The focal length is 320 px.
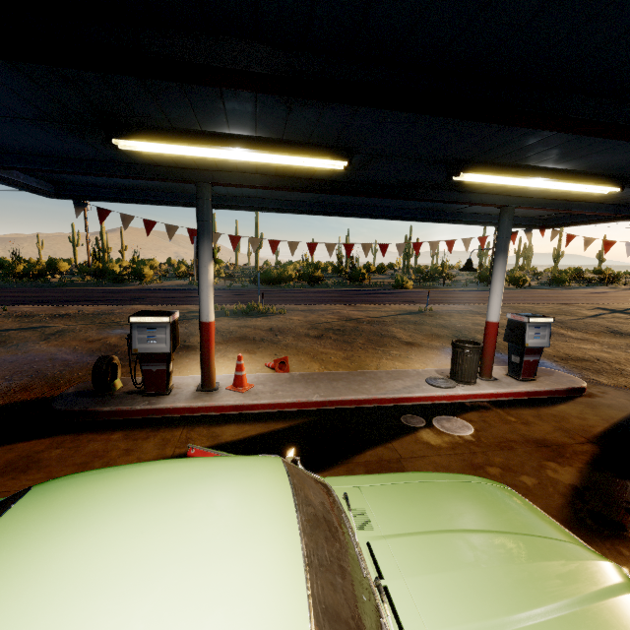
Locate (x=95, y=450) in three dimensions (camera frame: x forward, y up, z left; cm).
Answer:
(453, -195, 315)

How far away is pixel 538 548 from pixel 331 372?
18.0 ft

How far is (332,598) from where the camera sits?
1.44 metres

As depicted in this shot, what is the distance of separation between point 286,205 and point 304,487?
7.28 metres

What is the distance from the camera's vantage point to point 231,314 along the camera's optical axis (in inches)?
564

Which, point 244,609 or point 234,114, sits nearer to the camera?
point 244,609

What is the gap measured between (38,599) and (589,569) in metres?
2.94

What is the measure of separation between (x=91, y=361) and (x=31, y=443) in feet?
12.7

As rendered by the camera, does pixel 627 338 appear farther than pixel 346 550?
Yes

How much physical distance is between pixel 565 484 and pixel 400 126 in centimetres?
499

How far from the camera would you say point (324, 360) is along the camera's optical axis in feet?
28.9

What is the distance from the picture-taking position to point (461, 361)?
6.95m

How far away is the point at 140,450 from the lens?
457 cm

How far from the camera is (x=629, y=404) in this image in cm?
679

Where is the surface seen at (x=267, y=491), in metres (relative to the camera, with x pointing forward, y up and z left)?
(1.86, -1.04, 0.28)

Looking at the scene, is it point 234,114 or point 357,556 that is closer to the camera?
point 357,556

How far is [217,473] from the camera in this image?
197 cm

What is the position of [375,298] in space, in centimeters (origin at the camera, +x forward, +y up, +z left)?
(2022, 104, -389)

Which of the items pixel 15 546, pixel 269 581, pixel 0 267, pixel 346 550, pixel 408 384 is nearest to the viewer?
pixel 269 581

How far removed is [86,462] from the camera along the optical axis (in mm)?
4266

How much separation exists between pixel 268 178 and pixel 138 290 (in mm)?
19859

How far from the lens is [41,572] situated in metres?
1.31

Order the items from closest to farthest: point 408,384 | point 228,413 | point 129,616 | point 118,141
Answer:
1. point 129,616
2. point 118,141
3. point 228,413
4. point 408,384
